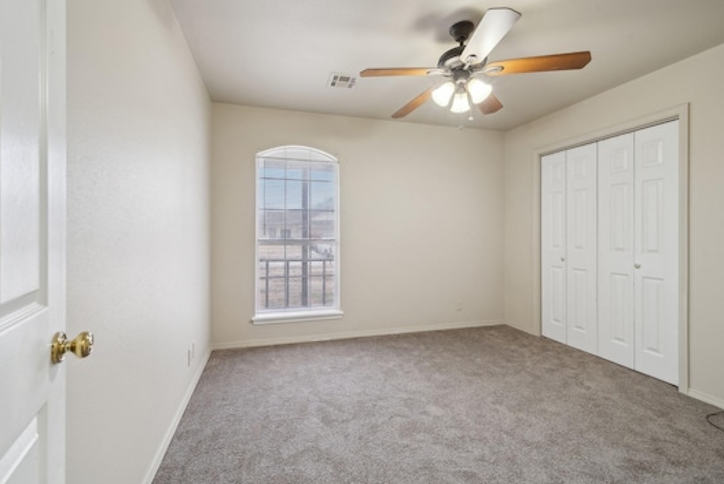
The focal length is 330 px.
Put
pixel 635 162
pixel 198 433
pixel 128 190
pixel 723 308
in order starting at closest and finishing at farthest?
pixel 128 190 → pixel 198 433 → pixel 723 308 → pixel 635 162

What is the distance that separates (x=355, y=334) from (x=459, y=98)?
2691mm

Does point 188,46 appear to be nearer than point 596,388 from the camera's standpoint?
Yes

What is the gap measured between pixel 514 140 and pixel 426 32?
2.59 meters

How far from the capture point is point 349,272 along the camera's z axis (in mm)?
3835

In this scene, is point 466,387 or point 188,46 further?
point 466,387

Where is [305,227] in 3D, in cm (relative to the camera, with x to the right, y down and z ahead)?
(-65, -17, 376)

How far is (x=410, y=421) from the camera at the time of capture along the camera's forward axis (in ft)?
7.31

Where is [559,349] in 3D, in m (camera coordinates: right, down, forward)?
(2.02, 1.10, 3.56)

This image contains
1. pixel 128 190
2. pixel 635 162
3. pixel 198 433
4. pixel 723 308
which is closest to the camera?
pixel 128 190

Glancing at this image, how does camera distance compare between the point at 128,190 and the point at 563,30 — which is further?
the point at 563,30

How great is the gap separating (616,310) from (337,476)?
2964 millimetres

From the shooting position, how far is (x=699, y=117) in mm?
2567

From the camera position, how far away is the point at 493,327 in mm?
4311

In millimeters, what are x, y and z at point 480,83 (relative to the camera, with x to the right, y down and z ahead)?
(757, -1030, 2144)

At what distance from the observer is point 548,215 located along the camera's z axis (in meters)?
3.90

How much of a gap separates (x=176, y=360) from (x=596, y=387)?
313 cm

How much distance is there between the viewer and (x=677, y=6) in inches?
78.1

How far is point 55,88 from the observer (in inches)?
25.5

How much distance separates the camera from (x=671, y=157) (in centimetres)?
279

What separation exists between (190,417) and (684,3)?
3.92 metres

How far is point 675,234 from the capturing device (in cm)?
278

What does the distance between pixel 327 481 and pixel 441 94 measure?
2372 millimetres
